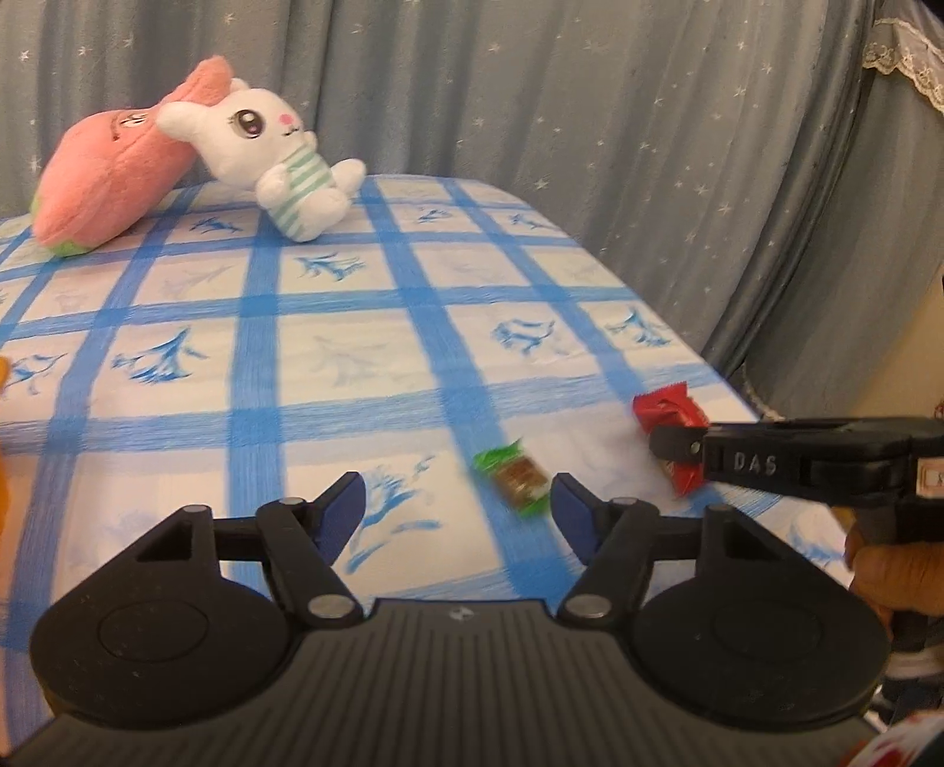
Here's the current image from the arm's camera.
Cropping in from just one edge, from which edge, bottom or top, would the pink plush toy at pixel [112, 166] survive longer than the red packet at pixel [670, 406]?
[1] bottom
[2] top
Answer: 1
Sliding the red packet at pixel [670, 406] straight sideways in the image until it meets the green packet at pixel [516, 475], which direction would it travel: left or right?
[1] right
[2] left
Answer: 2
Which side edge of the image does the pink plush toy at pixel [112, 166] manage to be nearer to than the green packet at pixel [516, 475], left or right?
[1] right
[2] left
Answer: 2
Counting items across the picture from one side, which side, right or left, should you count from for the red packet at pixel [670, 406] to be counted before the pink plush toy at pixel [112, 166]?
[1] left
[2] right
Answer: 2
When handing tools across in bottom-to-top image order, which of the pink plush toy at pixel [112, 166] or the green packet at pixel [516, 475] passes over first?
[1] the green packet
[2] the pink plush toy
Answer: 1
